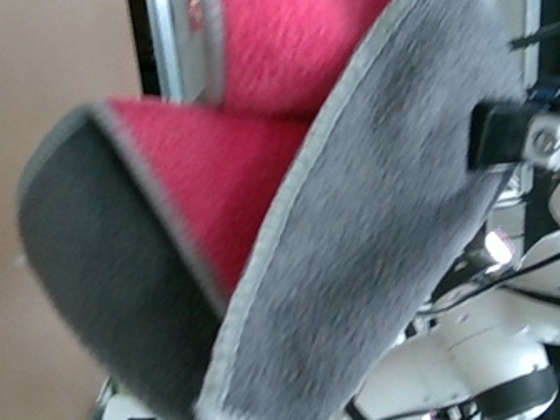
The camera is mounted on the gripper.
So how far away from us is pixel (189, 222) in this picture? No need to be exact.
21 centimetres
Could you estimate how far pixel (287, 299) is from the camera? No need to be exact.
21 centimetres
If I'm looking through this camera, how far away is pixel (39, 235)? No need to be exact.
22 centimetres
Depth reading at pixel (362, 264)? No need to be exact.
22 centimetres
